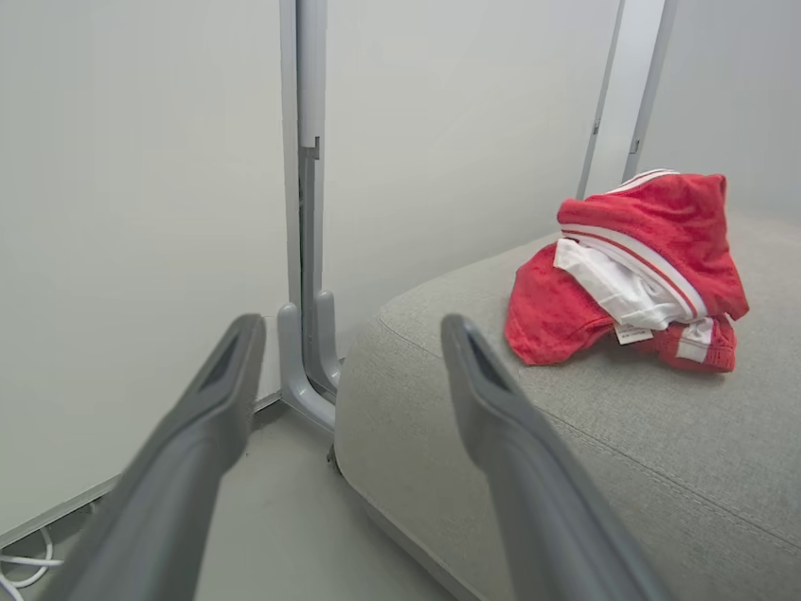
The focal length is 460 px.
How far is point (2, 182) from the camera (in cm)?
44.6
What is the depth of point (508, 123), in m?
1.067
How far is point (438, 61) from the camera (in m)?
0.833
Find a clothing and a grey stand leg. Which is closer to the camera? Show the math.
Clothing: pixel (638, 273), depth ≈ 39.3 cm
Grey stand leg: pixel (302, 397), depth ≈ 82.7 cm
Compare the depths: 39.3 < 82.7
Answer: clothing
